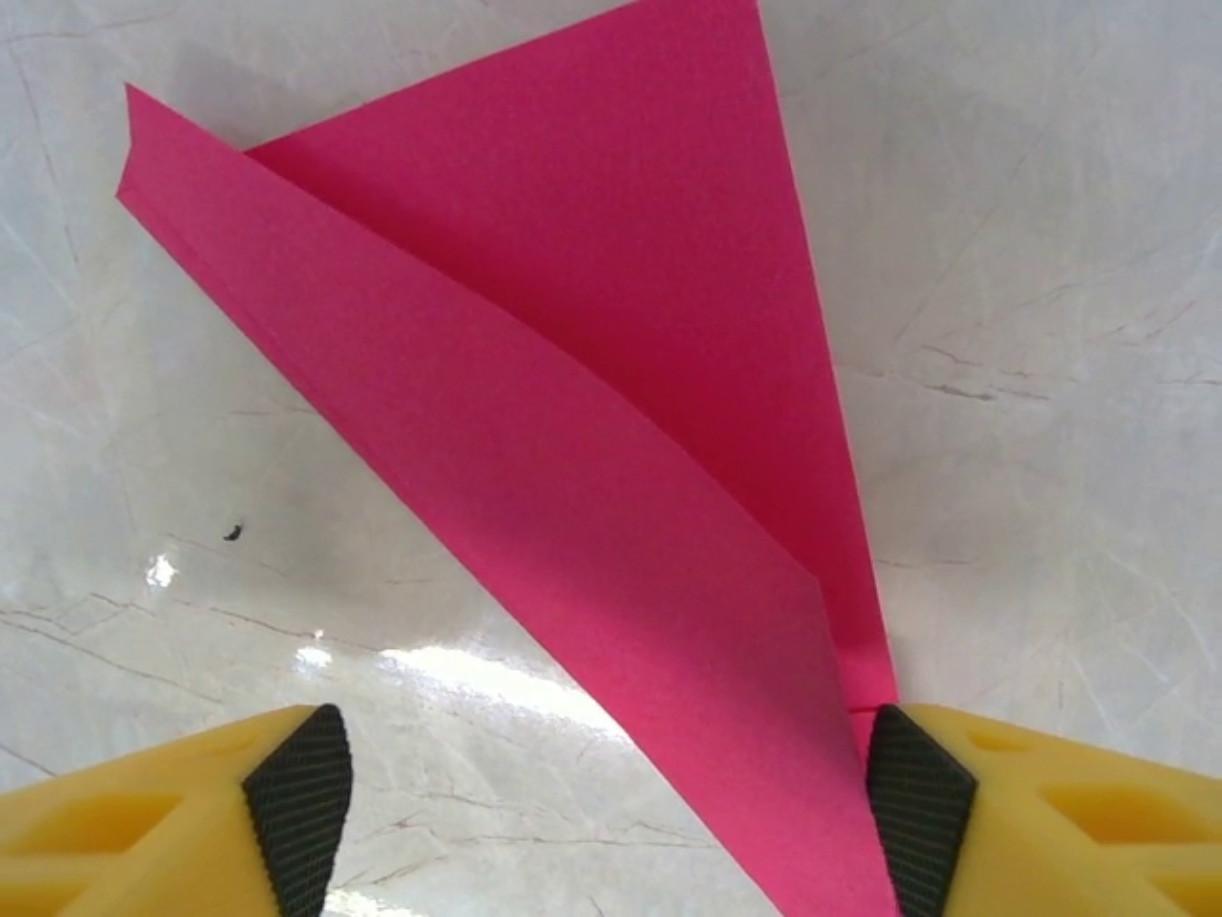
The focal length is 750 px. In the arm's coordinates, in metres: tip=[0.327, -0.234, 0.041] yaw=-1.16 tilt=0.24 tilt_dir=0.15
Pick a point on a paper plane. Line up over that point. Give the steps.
Paper plane: pixel (632, 381)
Going straight down, the gripper lands at: (596, 664)
Gap right in the picture ≈ 0.006 m
Gap up in the picture ≈ 0.043 m
Picture right, in the arm's axes = (cos(yaw), sin(yaw)) = (cos(-1.16), sin(-1.16)) = (0.399, -0.917)
Picture up, in the arm's axes = (-sin(yaw), cos(yaw)) = (0.917, 0.399)
Move = gap right × picture right + gap up × picture up = 0.006 × (0.399, -0.917) + 0.043 × (0.917, 0.399) = (0.042, 0.012) m
Target = tip + move = (0.327, -0.234) + (0.042, 0.012) = (0.369, -0.222) m
Distance to move = √(0.042² + 0.012²) = 0.044 m
Lined up already (within 0.02 m)? 0.044 ≥ 0.02, so no
